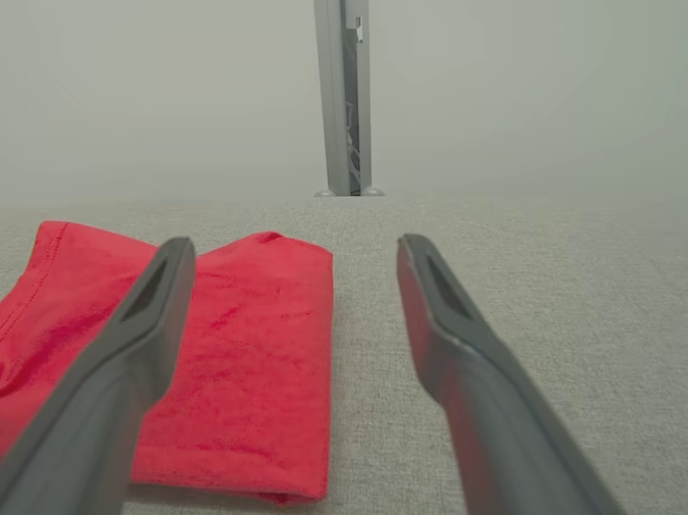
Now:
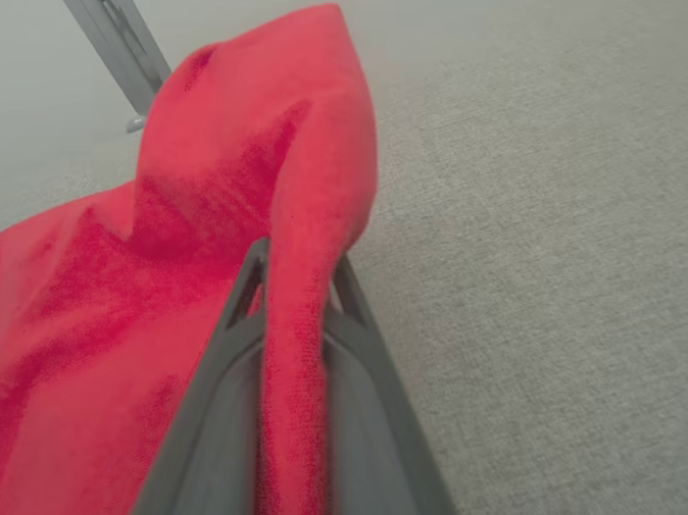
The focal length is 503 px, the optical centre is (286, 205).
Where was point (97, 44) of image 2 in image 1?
[327, 128]
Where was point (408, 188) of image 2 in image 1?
[658, 305]
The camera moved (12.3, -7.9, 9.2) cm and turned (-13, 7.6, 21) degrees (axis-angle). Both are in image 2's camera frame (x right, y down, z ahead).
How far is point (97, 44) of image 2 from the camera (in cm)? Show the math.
Same point in image 1: (327, 128)
Lens distortion: small
Corrected for the turn = (327, 128) rotated by (13, -7.6, -21) degrees = (208, 9)
Disparity in x = 208 - 97 = 111 px
Pixels from centre = 208 - 286 = -78 px
Depth = (focal length * move right - pixels from centre * move ahead) / disparity = (503 * 12.3 - (-78) * 9.2) / 111 = (6186.9 - (-717.6)) / 111 = 6904.5 / 111 = 62.2 cm
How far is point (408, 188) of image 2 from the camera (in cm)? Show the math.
Same point in image 1: (658, 305)
Lens distortion: too large to triangulate
Depth by eye: about 23.4 cm
